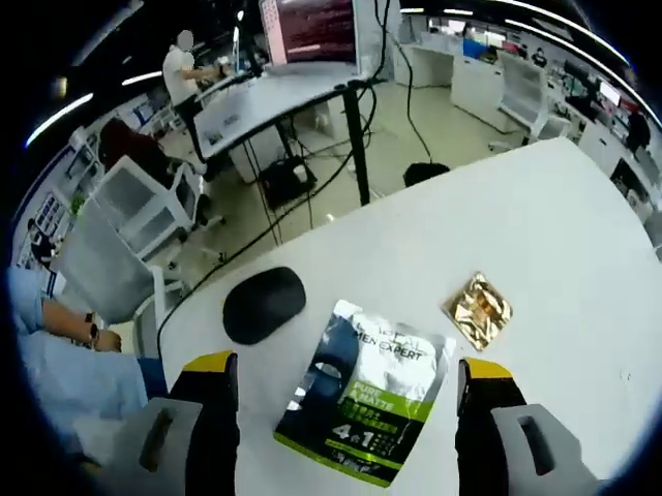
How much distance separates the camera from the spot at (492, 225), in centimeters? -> Depth: 23 cm.
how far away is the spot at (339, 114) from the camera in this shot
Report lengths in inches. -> I'd say 54 in.
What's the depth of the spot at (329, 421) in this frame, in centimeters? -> Looks like 15 cm.
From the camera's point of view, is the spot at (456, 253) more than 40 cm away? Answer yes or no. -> No.
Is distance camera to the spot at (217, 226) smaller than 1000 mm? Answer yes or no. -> No.
